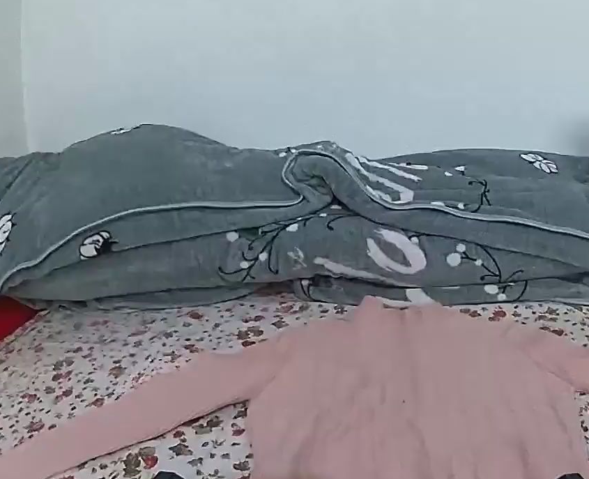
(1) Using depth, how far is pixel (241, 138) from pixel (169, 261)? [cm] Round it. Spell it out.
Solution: forty-two centimetres
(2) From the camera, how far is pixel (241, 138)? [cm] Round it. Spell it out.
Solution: one hundred one centimetres
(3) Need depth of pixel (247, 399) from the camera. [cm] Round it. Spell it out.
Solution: forty-seven centimetres
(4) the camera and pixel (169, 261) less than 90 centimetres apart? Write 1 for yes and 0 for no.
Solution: 1
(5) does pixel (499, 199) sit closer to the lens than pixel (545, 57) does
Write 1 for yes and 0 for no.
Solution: 1
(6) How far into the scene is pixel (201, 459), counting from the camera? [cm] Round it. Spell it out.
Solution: thirty-eight centimetres
